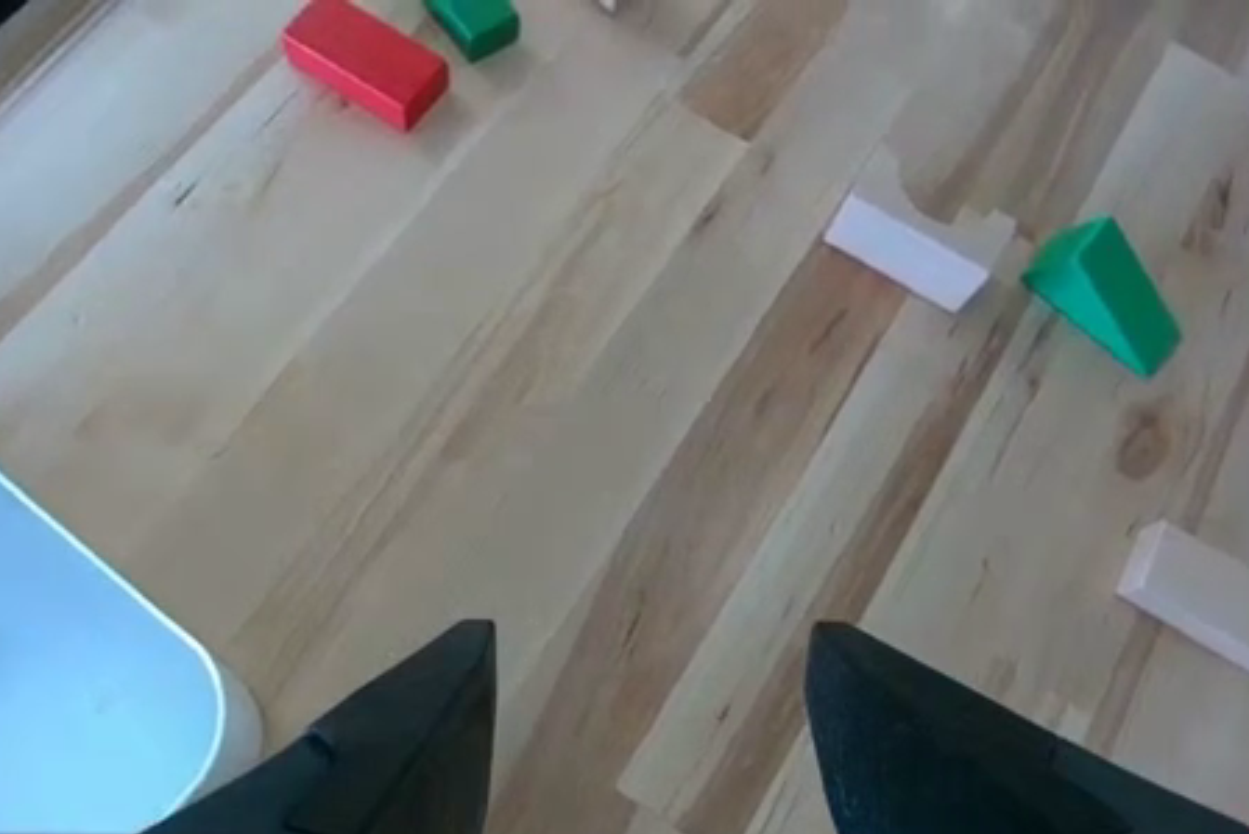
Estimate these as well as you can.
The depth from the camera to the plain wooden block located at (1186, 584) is thirteen inches.
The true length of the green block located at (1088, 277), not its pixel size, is three inches.
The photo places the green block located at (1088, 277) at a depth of fourteen inches.
